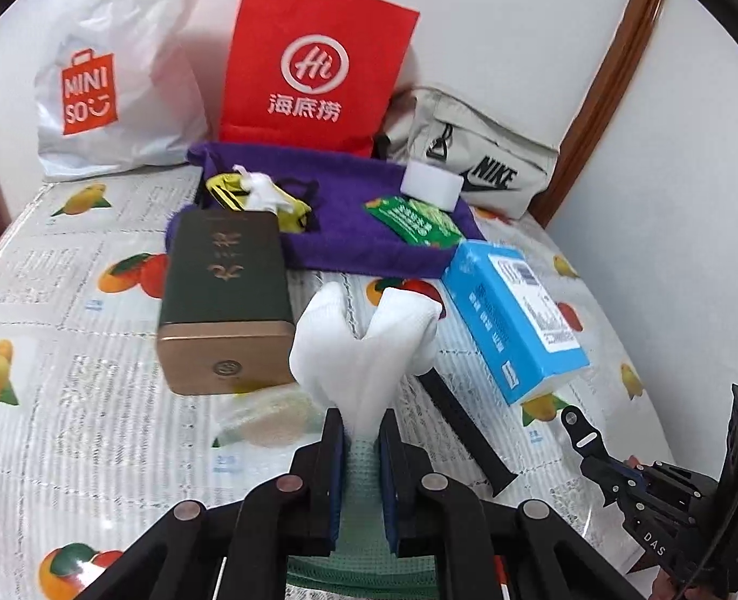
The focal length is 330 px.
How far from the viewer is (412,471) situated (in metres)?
0.08

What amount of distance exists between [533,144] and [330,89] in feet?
1.23

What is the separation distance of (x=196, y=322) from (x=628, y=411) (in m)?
0.48

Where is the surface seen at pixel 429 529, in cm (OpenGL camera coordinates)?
(1.4, -5.1, -6.1)

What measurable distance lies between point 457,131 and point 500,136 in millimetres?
87

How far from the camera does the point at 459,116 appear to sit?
0.45 meters

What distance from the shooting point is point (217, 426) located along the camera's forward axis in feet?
0.58

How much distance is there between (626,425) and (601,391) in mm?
61

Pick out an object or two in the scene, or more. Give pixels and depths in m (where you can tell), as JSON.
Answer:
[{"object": "dark green box", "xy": [224, 294], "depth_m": 0.173}, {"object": "Miniso bag", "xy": [111, 84]}, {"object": "white glove", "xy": [364, 348], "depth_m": 0.127}, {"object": "green packet", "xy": [413, 222], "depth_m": 0.386}, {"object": "red bag", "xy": [311, 62], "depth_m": 0.343}, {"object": "purple towel", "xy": [354, 240], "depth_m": 0.292}]

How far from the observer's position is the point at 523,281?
30.1 cm

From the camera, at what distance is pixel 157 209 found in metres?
0.30

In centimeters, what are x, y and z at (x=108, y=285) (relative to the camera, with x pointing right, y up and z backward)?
(-21.8, 1.9, -21.6)

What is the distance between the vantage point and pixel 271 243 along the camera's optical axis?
21.6 cm

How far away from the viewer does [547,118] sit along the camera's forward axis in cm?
59.4

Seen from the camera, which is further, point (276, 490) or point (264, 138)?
point (264, 138)

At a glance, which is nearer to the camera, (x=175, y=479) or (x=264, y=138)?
(x=175, y=479)

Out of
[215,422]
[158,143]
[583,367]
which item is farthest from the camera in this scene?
[158,143]

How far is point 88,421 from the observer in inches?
5.60
